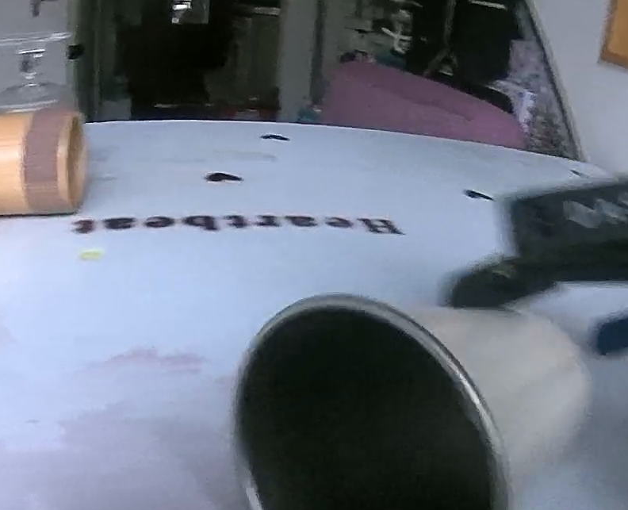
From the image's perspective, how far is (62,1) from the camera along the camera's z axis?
2.40 m

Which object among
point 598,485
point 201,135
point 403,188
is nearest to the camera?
point 598,485

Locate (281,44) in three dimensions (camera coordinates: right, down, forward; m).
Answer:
(-0.157, -1.093, 2.896)

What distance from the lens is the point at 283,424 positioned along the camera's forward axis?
155mm

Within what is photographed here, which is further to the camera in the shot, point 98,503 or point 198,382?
point 198,382

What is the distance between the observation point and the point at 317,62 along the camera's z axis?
271.5 cm

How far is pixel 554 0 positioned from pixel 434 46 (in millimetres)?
378

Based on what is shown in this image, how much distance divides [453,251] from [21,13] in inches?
105.88

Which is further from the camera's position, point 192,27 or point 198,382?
point 192,27

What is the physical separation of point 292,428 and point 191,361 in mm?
92

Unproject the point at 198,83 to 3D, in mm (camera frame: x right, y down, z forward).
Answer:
(-816, -1293, 4192)

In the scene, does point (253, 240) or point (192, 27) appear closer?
point (253, 240)

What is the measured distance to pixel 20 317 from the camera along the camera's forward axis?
25.2 centimetres

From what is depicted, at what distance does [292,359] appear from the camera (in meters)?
0.15

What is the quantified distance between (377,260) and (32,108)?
266mm

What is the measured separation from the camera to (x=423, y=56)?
1.35 meters

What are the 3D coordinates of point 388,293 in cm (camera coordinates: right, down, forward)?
(4.0, 2.0, 31.7)

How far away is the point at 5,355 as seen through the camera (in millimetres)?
224

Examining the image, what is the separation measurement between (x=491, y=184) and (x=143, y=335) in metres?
0.44

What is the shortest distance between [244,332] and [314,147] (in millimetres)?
383

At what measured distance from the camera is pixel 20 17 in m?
2.36

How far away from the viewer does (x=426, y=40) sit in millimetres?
1313

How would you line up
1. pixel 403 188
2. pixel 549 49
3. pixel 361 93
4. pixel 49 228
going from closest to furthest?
pixel 49 228 < pixel 403 188 < pixel 549 49 < pixel 361 93
